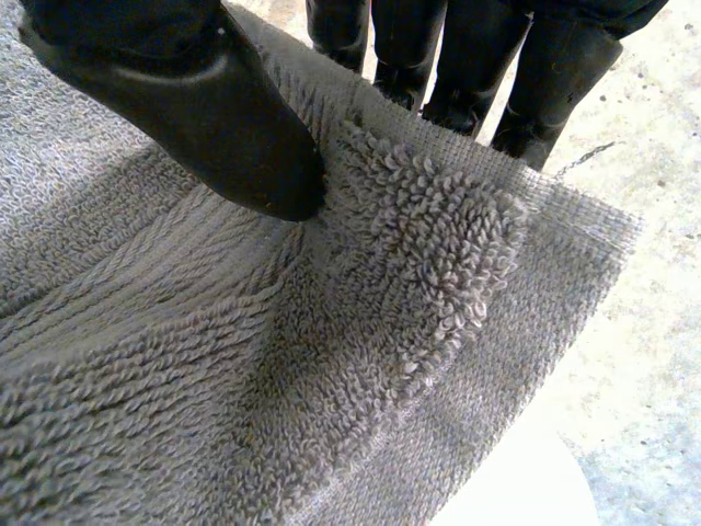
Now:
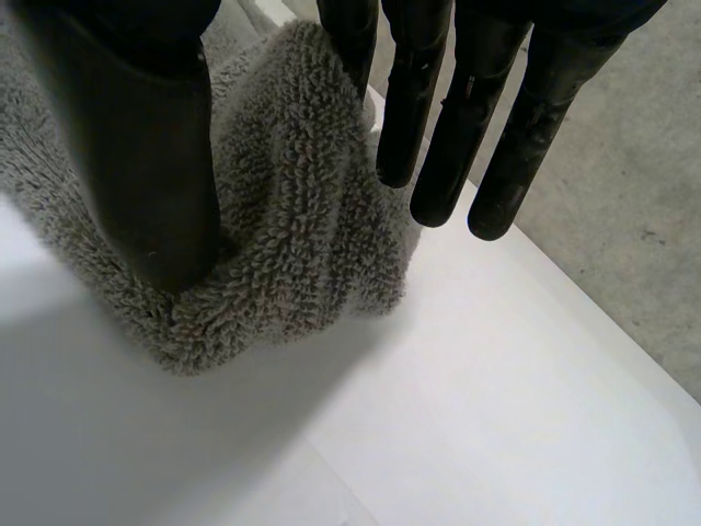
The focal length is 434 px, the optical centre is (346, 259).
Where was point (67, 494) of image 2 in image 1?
out of view
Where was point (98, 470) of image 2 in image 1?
out of view
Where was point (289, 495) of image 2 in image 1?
out of view
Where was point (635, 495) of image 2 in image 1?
out of view
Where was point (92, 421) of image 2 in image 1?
out of view
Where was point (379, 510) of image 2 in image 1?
out of view
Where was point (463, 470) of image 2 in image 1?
out of view
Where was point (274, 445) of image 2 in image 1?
out of view
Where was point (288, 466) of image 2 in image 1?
out of view
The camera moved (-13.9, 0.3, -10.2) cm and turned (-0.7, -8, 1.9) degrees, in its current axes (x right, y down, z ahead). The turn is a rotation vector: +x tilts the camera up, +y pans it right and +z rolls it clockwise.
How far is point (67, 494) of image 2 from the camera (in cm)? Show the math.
Same point in image 1: out of view, so can't triangulate
Depth by eye ≈ 18.0 cm
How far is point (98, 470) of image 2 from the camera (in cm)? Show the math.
Same point in image 1: out of view, so can't triangulate
Depth by eye ≈ 18.9 cm
